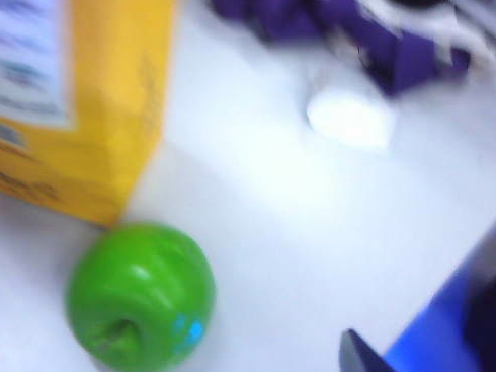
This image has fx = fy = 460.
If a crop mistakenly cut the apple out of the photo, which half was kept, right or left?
right
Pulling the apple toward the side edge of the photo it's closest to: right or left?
left
